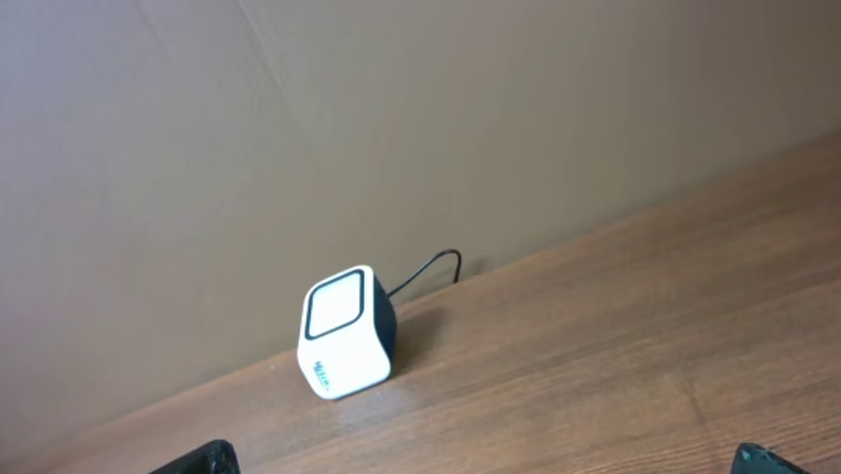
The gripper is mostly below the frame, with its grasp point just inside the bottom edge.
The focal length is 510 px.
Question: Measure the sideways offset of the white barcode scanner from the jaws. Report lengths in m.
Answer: left 0.142 metres

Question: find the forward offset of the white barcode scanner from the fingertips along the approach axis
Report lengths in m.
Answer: ~0.387 metres

